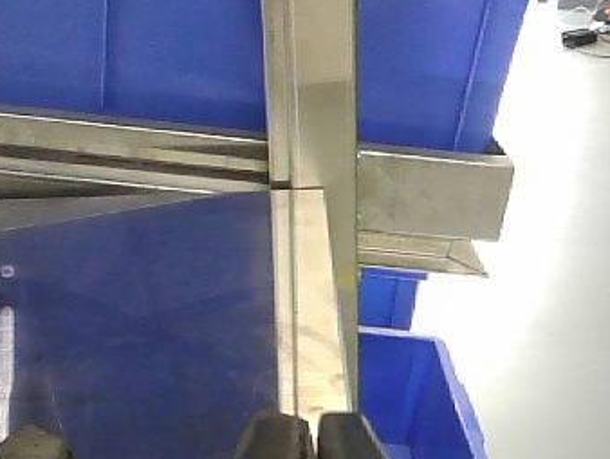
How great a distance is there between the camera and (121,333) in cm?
46.6

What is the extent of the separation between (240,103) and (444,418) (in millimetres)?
609

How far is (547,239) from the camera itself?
2.437 meters

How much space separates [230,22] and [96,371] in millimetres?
350

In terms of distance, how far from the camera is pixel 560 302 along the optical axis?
213.0cm

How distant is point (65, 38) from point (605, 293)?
1.747 meters

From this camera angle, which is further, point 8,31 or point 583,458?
point 583,458

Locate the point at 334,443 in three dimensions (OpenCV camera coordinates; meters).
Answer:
(0.004, 0.027, 0.110)

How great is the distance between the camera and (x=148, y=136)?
26.75 inches

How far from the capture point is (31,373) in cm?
43.3

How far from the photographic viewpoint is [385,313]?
1.519 m

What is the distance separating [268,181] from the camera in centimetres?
67.4

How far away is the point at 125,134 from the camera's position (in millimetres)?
680

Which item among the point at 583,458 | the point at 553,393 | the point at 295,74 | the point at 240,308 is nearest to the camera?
the point at 240,308

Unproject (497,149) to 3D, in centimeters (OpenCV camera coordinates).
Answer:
(16.1, -6.7, 75.0)

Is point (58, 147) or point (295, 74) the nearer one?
point (295, 74)

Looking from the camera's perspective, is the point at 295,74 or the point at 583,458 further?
the point at 583,458

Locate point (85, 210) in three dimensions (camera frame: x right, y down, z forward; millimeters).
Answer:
(-153, -13, 622)

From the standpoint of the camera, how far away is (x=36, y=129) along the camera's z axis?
2.224 ft

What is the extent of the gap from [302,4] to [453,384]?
27.57 inches

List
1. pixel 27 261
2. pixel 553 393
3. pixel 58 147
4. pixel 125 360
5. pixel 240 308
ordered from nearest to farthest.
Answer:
pixel 125 360 < pixel 240 308 < pixel 27 261 < pixel 58 147 < pixel 553 393

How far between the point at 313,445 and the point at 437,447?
1.107 metres

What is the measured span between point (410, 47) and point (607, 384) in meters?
1.321
